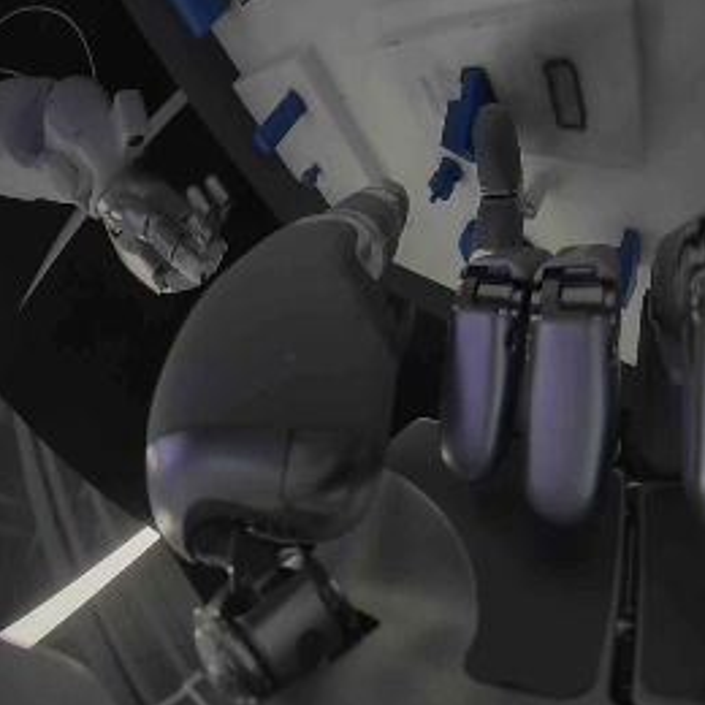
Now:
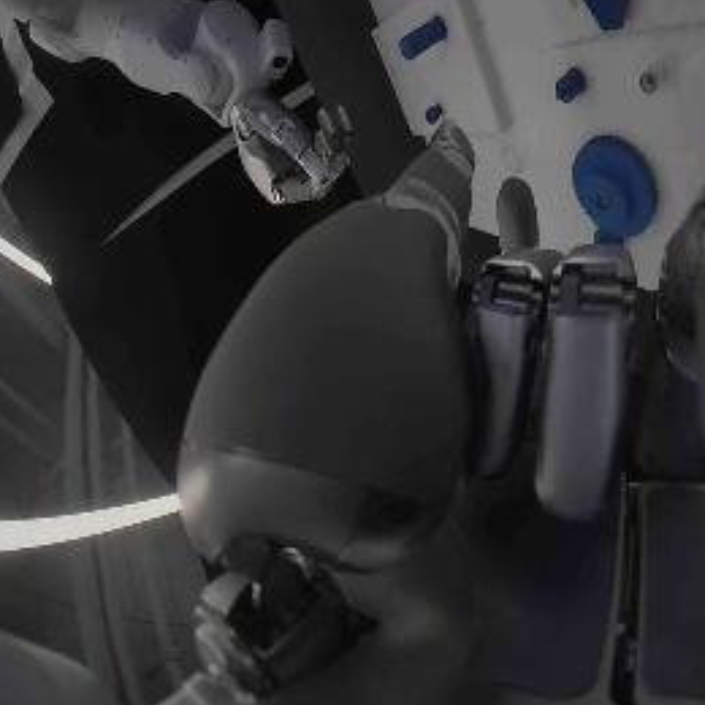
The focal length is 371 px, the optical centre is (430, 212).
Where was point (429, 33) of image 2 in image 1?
[287, 113]
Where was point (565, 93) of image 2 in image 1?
[440, 190]
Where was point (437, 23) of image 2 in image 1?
[295, 99]
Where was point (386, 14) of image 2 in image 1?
[245, 69]
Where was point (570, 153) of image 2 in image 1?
[455, 223]
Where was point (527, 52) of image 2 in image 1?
[394, 133]
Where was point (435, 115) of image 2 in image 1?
[313, 176]
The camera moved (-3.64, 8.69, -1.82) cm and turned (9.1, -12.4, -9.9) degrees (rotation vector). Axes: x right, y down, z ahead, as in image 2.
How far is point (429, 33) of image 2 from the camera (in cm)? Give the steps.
Match in image 1: (287, 113)
Lens distortion: too large to triangulate
Depth by eye ≈ 27.0 cm
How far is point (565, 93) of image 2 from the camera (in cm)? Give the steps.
Match in image 1: (440, 190)
Lens distortion: too large to triangulate
Depth by eye ≈ 21.5 cm
